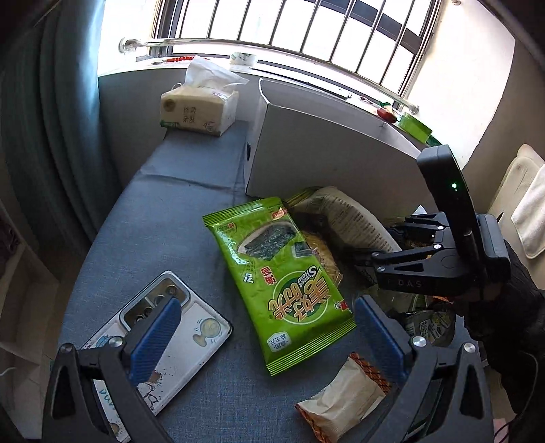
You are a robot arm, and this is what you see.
To make the green seaweed pack at pixel (298, 311)'s bounding box enclose the tissue pack at pixel (203, 109) as well, do you extend it on the left or right side?
left
Is the sign of range_to(the tissue pack at pixel (203, 109)) minus range_to(the green seaweed pack at pixel (298, 311)) negative or positive?
positive
